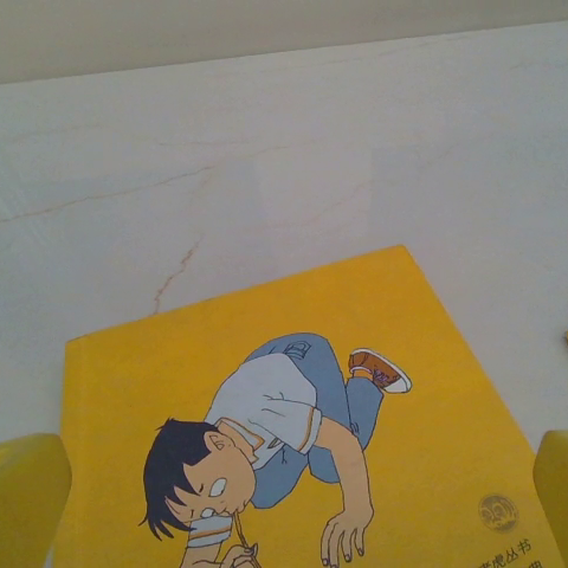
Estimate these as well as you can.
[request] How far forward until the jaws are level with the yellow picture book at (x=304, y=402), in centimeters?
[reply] 5.6
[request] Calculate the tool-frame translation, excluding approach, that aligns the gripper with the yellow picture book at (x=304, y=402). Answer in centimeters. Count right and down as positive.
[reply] 0.2, 3.3
